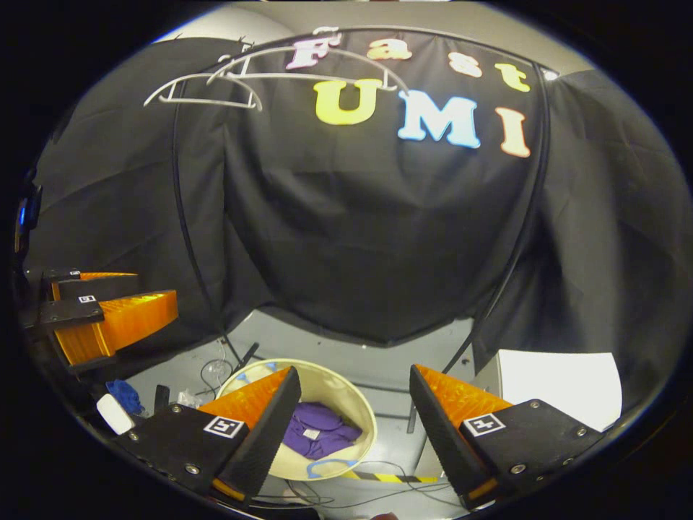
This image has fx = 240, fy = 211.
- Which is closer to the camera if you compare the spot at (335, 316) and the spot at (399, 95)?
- Measured from the camera, the closer of the spot at (335, 316) and the spot at (399, 95) is the spot at (399, 95).
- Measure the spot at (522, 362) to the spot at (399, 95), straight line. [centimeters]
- The 3D distance between the spot at (522, 362) and the spot at (399, 95) comes to 114 cm.
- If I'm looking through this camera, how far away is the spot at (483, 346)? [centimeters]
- The photo places the spot at (483, 346) at a depth of 106 cm.
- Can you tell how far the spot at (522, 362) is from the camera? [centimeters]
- The photo places the spot at (522, 362) at a depth of 40 cm.
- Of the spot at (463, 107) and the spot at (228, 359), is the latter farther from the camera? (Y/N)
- Y
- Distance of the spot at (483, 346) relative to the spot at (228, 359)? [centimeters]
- The spot at (483, 346) lies at a distance from the spot at (228, 359) of about 140 cm.
